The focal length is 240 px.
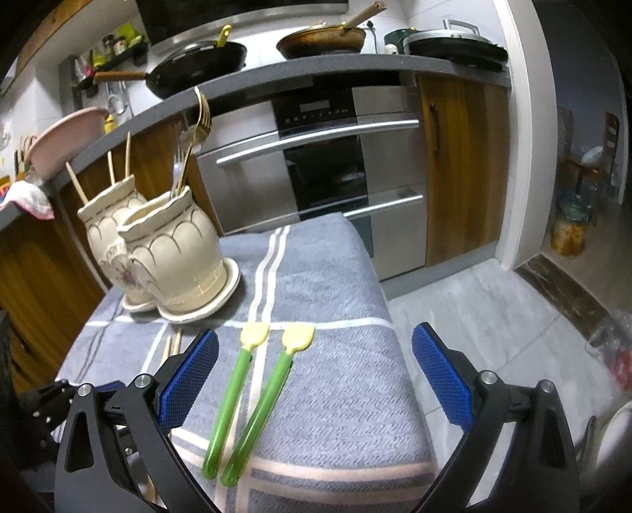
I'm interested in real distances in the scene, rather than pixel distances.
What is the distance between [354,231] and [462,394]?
0.272 m

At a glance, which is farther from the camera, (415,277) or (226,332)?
(415,277)

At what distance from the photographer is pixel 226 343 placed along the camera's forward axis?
194 mm

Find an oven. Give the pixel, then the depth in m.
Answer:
(324, 158), 0.552 m

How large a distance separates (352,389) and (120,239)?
244mm

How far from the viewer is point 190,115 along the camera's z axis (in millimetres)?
435

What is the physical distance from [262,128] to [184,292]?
0.439 meters

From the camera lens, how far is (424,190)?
2.161 ft

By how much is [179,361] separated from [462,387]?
0.103m

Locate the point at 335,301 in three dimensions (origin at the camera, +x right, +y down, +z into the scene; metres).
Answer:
(0.017, 0.036, 0.211)

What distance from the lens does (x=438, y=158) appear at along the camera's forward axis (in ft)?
1.998

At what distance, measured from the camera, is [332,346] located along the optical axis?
171mm

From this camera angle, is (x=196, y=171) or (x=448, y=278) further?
(x=448, y=278)

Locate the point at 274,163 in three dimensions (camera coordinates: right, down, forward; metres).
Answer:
(-0.099, -0.227, 0.533)

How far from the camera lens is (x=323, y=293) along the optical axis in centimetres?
22.3

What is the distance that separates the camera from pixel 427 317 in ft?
2.508

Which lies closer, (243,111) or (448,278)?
(243,111)

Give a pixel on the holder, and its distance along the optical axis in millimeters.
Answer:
(158, 253), 164 millimeters

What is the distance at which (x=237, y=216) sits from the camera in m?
0.580

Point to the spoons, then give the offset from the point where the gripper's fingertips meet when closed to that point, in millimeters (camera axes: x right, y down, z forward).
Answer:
(232,397), offset (-61, 61, 17)
